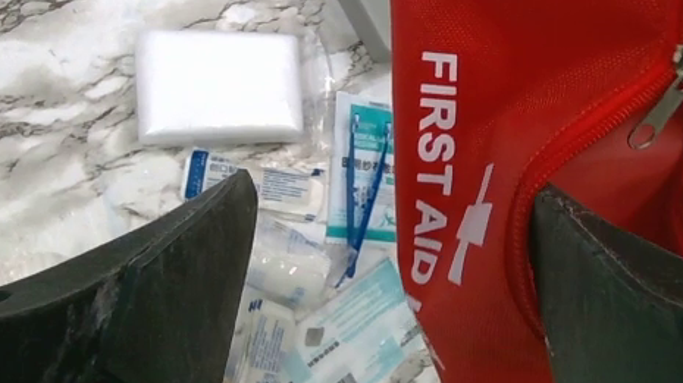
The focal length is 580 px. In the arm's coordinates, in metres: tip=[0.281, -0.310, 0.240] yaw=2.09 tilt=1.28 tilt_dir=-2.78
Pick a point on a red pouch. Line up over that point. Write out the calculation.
Red pouch: at (538, 44)
Spot straight below the gripper: (219, 276)
Error right in the picture ≈ 0.044 m
Error up in the picture ≈ 0.049 m
Picture right, in the arm's axes = (cos(yaw), sin(yaw)) = (cos(2.09), sin(2.09)) = (-0.496, 0.868)
Picture up, in the arm's axes = (-sin(yaw), cos(yaw)) = (-0.868, -0.496)
Move = error right × picture right + error up × picture up = 0.044 × (-0.496, 0.868) + 0.049 × (-0.868, -0.496) = (-0.064, 0.014) m
New position = tip + move = (0.281, -0.310) + (-0.064, 0.014) = (0.217, -0.296) m
Length of the move = √((-0.064)² + 0.014²) = 0.066 m
Lined up before moving (within 0.02 m)? 0.066 ≥ 0.02, so no
